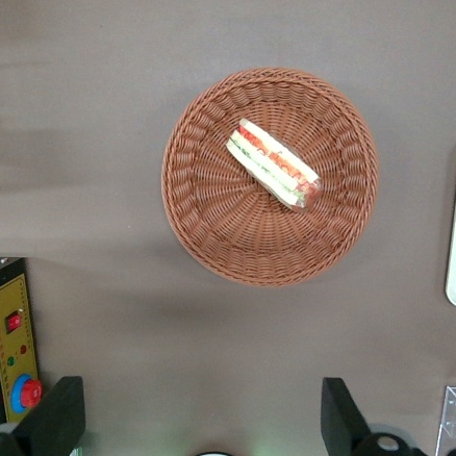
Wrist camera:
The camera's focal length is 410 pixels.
How wide must the gripper open to fit around the sandwich at (273, 163)? Tell me briefly.
Around 2.0 inches, I'd say.

check: width of the basket at (212, 233) < 20 inches? Answer yes or no.
Yes

Between the sandwich at (273, 163) and the basket at (212, 233), what's the distance? Tell me briefly.
Roughly 6.2 inches.

